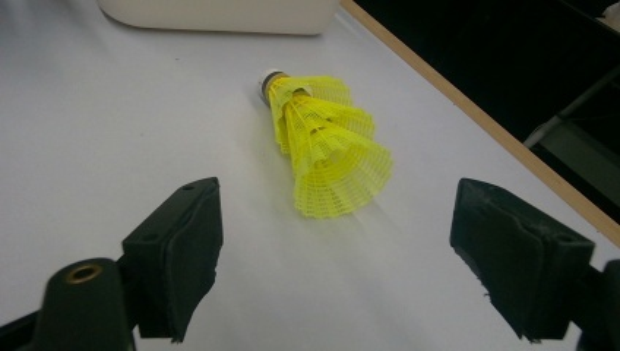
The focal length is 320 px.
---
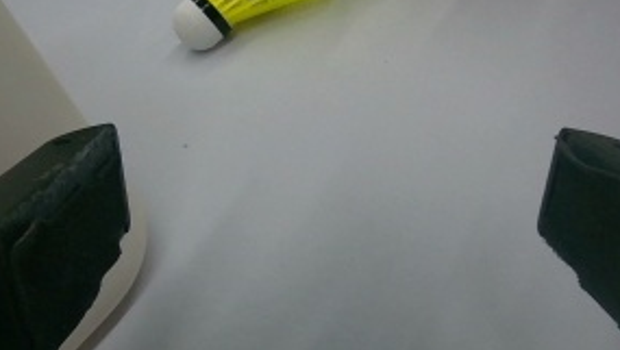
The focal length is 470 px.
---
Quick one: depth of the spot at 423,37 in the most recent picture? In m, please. The camera is 0.218 m from the spot at 423,37 in the most recent picture.
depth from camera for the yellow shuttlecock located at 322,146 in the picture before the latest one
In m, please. That's 0.186 m.
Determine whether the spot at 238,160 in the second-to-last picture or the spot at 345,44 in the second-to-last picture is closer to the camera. Going with the spot at 238,160 in the second-to-last picture.
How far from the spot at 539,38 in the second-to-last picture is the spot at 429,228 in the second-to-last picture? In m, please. Roughly 1.496 m in a straight line.
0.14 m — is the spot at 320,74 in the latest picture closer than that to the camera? No
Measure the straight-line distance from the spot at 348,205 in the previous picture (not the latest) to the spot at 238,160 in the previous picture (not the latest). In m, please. It's about 0.082 m.
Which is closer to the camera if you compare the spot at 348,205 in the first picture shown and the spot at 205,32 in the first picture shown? The spot at 348,205 in the first picture shown is nearer the lens.
